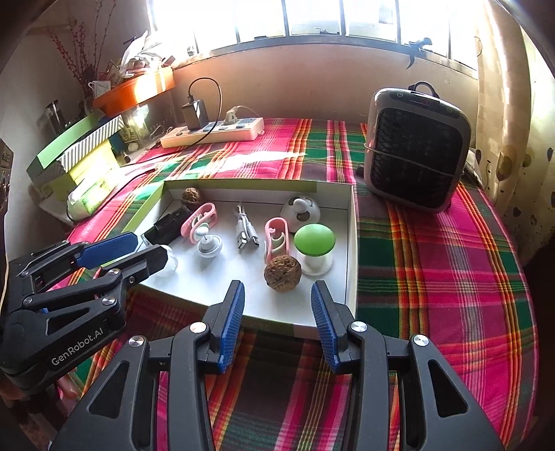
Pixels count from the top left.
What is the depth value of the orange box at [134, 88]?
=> About 36.5 cm.
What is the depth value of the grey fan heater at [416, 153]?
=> About 17.0 cm.
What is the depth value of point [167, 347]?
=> About 6.8 cm.
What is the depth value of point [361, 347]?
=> About 6.7 cm.
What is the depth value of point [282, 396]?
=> About 11.8 cm.
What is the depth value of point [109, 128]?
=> About 36.4 cm.
